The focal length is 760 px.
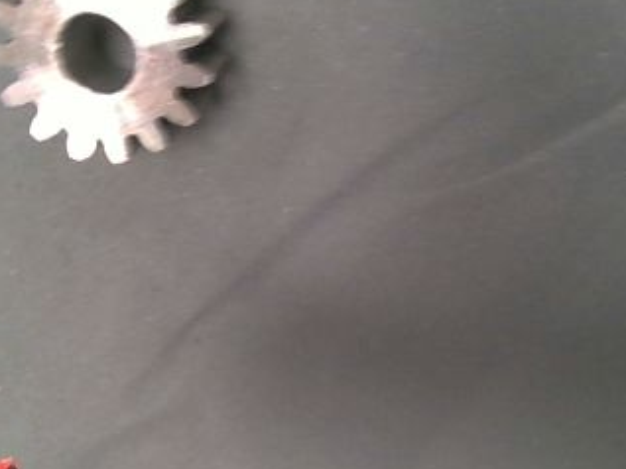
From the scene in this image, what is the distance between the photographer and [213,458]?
0.204 meters

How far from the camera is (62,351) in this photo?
0.193m

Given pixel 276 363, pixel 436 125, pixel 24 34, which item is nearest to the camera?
pixel 24 34

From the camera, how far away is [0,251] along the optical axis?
0.603 ft

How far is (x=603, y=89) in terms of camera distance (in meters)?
0.162

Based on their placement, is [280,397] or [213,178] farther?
[280,397]

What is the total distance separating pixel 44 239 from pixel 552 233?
4.68 inches

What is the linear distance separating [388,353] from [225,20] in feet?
0.284

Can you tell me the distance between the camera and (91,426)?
202mm

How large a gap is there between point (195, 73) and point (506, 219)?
77 mm

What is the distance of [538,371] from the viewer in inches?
7.40

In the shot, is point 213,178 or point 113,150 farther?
point 213,178

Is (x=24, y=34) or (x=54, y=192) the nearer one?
(x=24, y=34)

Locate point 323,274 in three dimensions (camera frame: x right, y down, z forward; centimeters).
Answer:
(0.3, 1.0, 18.1)

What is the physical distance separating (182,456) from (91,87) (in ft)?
0.349

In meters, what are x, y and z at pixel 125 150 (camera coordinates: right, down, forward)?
(-0.036, -0.016, 0.147)

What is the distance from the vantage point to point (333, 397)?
7.64 inches

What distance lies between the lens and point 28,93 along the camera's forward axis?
14.4 centimetres

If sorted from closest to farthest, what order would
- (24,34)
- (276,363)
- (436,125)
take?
(24,34), (436,125), (276,363)

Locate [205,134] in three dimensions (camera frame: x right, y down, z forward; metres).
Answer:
(-0.023, -0.021, 0.170)

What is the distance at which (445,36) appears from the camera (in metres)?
0.159

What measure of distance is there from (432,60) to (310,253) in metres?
0.051
